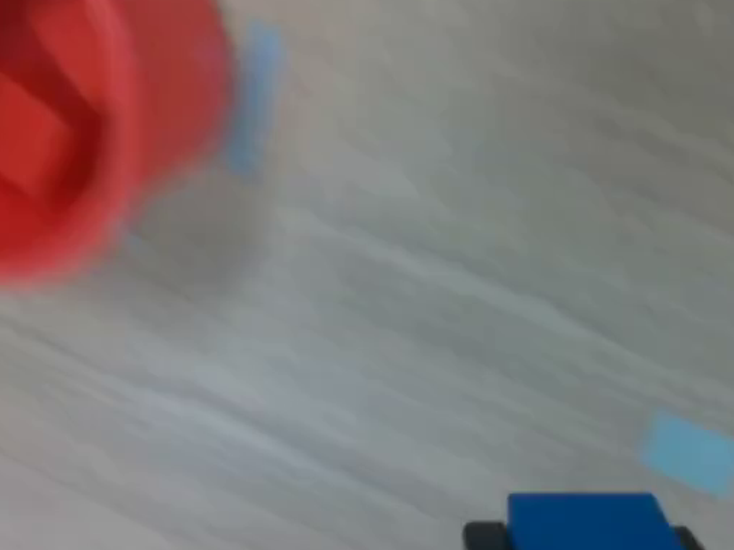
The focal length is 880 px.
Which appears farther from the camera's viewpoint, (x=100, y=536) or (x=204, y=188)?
(x=100, y=536)

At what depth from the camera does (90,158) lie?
260 mm

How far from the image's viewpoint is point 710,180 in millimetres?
238

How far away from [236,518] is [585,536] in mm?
205

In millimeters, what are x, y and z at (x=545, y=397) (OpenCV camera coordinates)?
(55, 38, 272)

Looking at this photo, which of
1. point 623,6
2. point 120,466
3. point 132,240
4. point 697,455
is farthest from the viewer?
point 120,466

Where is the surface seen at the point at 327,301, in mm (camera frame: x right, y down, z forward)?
(-12, 8, 280)

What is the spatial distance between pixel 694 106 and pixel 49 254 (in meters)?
0.17

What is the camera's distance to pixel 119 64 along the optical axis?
190 millimetres

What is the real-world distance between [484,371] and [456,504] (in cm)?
5.0

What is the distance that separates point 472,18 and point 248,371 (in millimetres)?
135

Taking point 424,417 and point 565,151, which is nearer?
point 565,151

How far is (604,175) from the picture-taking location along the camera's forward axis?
0.24m

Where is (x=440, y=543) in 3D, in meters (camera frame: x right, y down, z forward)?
(0.025, 0.091, 0.300)

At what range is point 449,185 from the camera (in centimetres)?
25.7

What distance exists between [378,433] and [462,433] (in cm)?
2.8

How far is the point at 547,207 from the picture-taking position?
252 millimetres

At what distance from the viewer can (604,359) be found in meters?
0.26

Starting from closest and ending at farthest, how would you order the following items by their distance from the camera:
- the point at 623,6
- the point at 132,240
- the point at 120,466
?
1. the point at 623,6
2. the point at 132,240
3. the point at 120,466

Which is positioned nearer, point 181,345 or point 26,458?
point 181,345

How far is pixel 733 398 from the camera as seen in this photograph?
258 millimetres

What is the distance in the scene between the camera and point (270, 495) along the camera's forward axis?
1.020ft

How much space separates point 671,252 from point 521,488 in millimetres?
92
